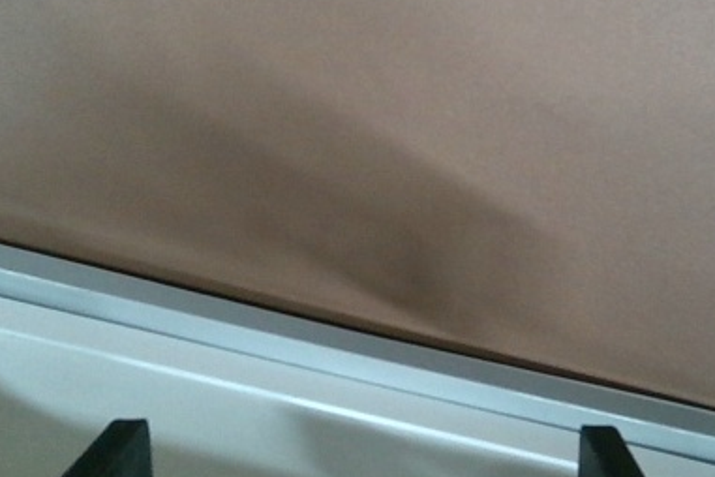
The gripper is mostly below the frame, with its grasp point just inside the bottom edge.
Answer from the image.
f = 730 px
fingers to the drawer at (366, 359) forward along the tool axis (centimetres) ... 2
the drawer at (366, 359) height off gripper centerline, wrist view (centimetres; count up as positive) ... 2
